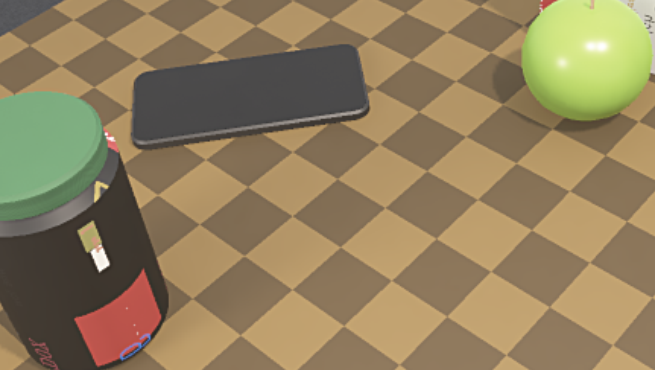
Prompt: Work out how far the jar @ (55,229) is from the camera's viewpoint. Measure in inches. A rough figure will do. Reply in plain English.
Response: Estimated at 17 inches.

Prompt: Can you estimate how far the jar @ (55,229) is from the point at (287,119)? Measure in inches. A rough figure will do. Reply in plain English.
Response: The distance is about 9 inches.

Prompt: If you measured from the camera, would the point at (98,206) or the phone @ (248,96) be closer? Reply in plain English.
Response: That would be the point at (98,206).

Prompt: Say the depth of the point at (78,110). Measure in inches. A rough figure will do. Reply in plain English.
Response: About 18 inches.

